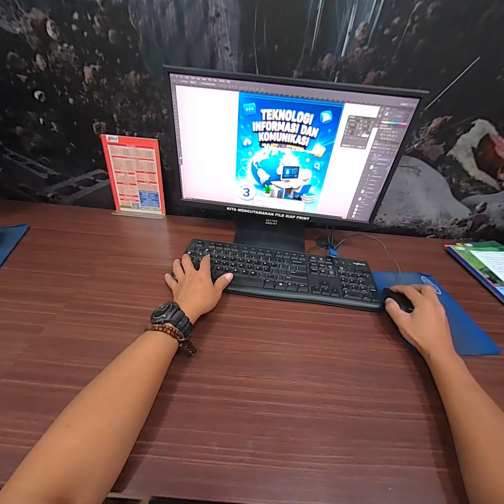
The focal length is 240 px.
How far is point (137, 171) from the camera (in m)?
0.640
